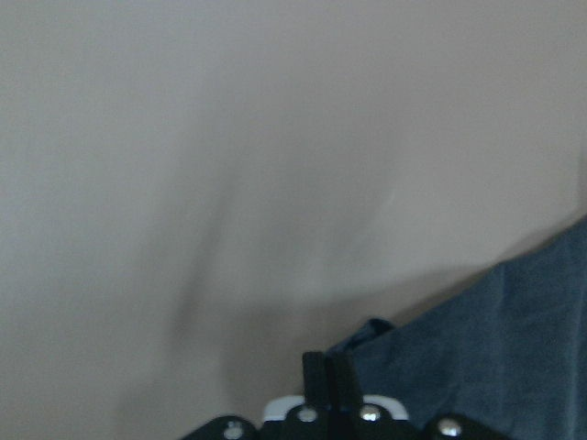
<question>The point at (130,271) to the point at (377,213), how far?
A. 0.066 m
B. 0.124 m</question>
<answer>B</answer>
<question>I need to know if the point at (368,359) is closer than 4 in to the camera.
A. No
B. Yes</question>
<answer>A</answer>
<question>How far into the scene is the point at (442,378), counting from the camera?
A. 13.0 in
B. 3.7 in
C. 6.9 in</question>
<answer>C</answer>
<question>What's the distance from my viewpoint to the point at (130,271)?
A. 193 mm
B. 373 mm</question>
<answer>A</answer>
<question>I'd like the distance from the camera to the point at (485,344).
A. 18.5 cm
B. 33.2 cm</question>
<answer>A</answer>
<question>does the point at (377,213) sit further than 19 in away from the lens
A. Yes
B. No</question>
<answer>B</answer>
